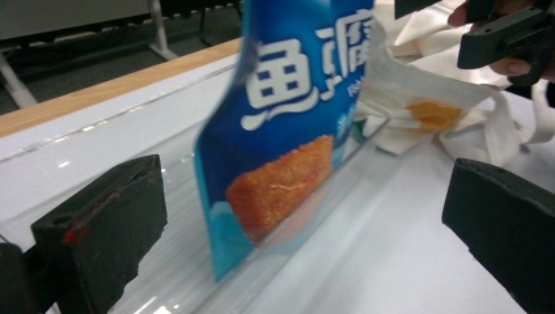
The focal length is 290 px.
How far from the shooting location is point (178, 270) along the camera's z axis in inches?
8.30

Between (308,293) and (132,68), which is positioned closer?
(308,293)

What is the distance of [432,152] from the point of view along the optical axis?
0.34 meters

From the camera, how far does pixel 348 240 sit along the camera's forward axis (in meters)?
0.24

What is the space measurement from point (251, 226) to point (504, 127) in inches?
9.76

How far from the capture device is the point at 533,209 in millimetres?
64

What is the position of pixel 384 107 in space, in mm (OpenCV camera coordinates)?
(117, -54, 312)

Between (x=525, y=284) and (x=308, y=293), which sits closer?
(x=525, y=284)

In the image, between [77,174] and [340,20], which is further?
[77,174]

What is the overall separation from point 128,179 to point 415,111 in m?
0.31

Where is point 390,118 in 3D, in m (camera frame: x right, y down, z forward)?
(0.125, -0.043, 0.313)

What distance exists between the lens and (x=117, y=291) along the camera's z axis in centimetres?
6.7

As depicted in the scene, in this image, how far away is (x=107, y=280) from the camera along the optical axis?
0.209 feet

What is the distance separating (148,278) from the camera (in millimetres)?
205

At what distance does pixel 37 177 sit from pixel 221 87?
0.766 feet

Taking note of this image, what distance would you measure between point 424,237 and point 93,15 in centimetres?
175.7

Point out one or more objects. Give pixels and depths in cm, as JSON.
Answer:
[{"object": "pouch", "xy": [288, 131], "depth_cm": 15.6}]

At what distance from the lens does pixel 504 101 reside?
256 millimetres
